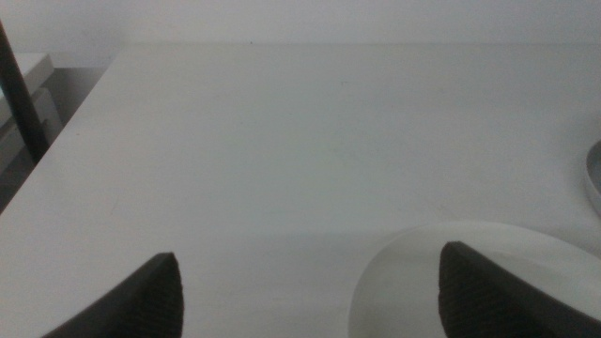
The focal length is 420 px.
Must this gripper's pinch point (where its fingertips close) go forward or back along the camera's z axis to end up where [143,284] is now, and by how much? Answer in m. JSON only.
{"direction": "back", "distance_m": 0.024}

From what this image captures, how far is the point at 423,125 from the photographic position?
1.462 feet

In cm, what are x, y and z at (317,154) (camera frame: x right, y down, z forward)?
(1.7, -1.4, 39.9)

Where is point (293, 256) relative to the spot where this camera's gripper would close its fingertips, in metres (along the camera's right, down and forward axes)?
(-0.009, 0.030, 0.178)

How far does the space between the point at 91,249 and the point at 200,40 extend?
388 millimetres

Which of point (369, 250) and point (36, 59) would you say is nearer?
point (369, 250)

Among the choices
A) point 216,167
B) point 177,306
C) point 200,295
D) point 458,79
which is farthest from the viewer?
point 458,79

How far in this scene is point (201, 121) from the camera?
17.43 inches

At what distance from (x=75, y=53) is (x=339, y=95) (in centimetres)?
38.8

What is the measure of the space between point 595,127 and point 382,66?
0.252 m

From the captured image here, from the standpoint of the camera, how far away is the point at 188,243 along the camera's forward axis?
30.6cm

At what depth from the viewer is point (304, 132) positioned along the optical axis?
1.412ft

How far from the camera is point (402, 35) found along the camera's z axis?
0.614 meters

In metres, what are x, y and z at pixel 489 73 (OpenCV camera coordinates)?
(0.244, -0.123, 0.551)

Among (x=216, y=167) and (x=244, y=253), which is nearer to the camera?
(x=244, y=253)

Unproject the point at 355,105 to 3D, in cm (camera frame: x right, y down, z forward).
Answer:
(6.2, -7.2, 47.9)

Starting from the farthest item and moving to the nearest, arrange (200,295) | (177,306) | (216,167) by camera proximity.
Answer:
1. (216,167)
2. (200,295)
3. (177,306)

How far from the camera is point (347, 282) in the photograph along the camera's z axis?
28.0 cm

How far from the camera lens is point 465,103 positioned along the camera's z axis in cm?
48.7

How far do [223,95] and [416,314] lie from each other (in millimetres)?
332

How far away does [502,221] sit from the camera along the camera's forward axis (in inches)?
12.99

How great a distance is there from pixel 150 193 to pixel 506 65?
0.485 m

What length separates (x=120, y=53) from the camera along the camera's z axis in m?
0.597

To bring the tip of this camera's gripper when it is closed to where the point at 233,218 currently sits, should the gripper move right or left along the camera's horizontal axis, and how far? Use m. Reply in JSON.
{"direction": "left", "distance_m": 0.055}

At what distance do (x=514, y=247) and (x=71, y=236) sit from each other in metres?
0.313

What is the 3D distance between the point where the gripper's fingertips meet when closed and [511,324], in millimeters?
52

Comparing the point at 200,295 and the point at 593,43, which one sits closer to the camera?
the point at 200,295
